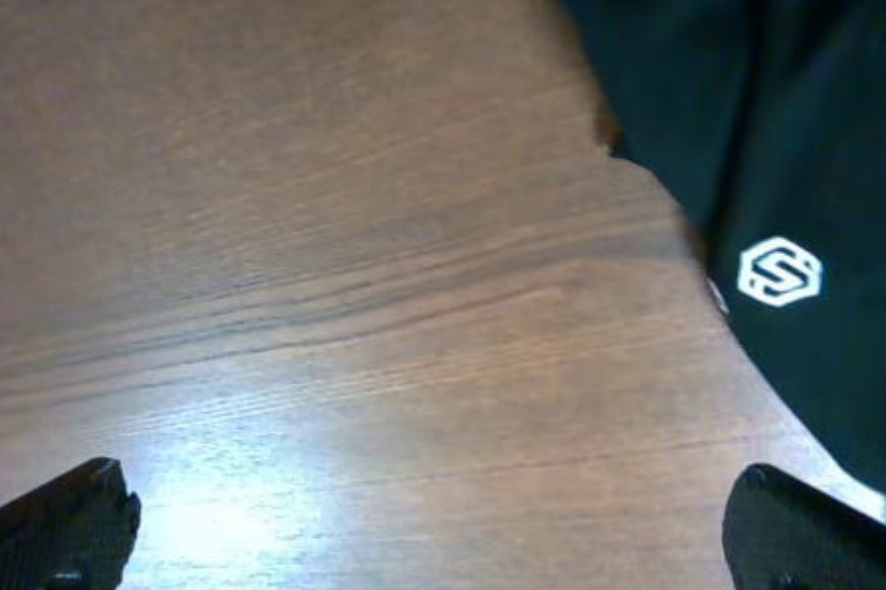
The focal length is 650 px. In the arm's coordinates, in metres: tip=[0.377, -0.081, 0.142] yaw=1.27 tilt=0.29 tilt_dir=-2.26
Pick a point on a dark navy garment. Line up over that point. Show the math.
Dark navy garment: at (827, 40)
Spot straight below the gripper: (542, 230)
Offset right in the image ≈ 0.073 m
Offset up in the image ≈ 0.066 m
Image right, in the arm's axes = (cos(yaw), sin(yaw)) = (cos(1.27), sin(1.27)) = (0.296, 0.955)
Image up, in the arm's axes = (-sin(yaw), cos(yaw)) = (-0.955, 0.296)
Move = offset right · image right + offset up · image up = 0.073 · (0.296, 0.955) + 0.066 · (-0.955, 0.296) = (-0.041, 0.089) m
New position = tip + move = (0.377, -0.081) + (-0.041, 0.089) = (0.336, 0.008) m
Length of the move = √((-0.041)² + 0.089²) = 0.098 m
Lined up already (within 0.02 m)? 0.098 ≥ 0.02, so no
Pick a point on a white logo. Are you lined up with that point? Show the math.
White logo: at (779, 272)
Spot straight below the gripper: (542, 230)
Offset right in the image ≈ 0.075 m
Offset up in the image ≈ -0.002 m
Image right, in the arm's axes = (cos(yaw), sin(yaw)) = (cos(1.27), sin(1.27)) = (0.296, 0.955)
Image up, in the arm's axes = (-sin(yaw), cos(yaw)) = (-0.955, 0.296)
Move = offset right · image right + offset up · image up = 0.075 · (0.296, 0.955) + (-0.002) · (-0.955, 0.296) = (0.024, 0.071) m
New position = tip + move = (0.377, -0.081) + (0.024, 0.071) = (0.401, -0.010) m
Length of the move = √(0.024² + 0.071²) = 0.075 m
Lined up (within 0.02 m)? 0.075 ≥ 0.02, so no
